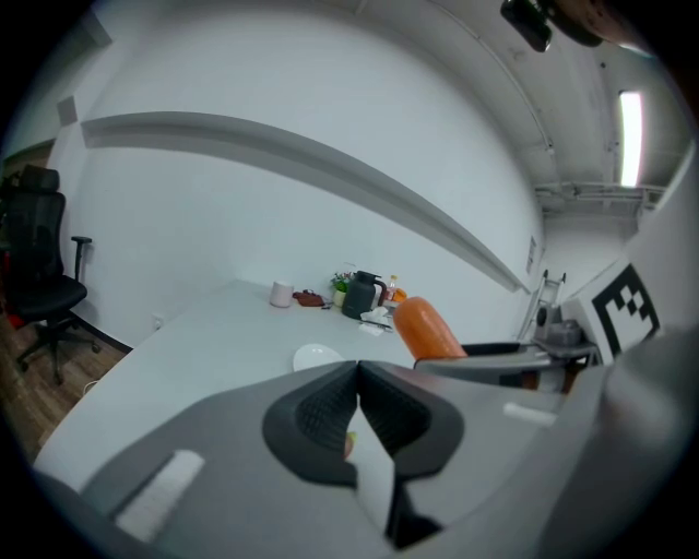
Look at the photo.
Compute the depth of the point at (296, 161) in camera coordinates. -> Approximately 28.0 inches
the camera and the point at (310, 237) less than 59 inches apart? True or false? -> True
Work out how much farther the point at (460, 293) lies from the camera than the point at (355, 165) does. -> Approximately 24.6 inches
